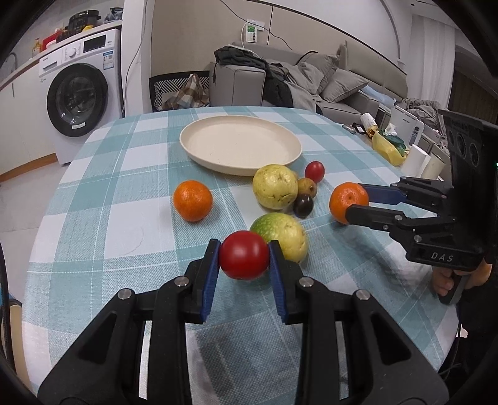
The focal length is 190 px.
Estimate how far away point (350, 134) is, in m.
0.478
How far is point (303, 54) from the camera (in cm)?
142.9
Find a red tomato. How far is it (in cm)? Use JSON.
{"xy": [244, 252], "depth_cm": 10.4}
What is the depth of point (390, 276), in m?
0.155
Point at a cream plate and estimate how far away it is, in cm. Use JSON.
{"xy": [237, 145], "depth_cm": 32.0}
